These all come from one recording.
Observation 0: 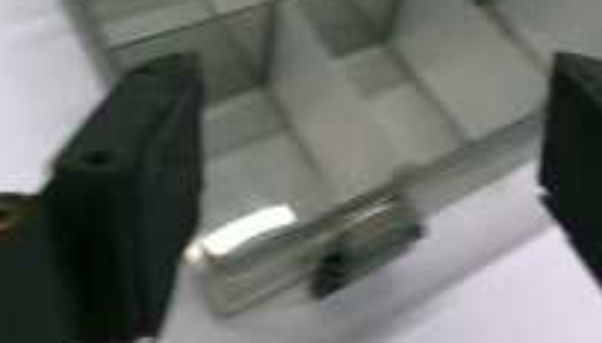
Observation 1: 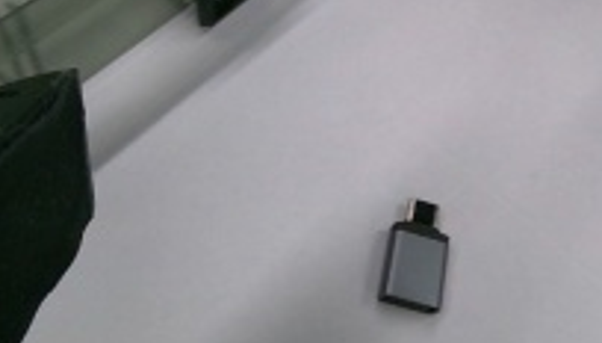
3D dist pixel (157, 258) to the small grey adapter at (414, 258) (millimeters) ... 60
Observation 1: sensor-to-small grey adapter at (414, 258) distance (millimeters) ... 153
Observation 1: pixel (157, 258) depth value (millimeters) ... 151
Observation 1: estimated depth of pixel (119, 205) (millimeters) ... 155
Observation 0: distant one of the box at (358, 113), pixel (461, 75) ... pixel (461, 75)
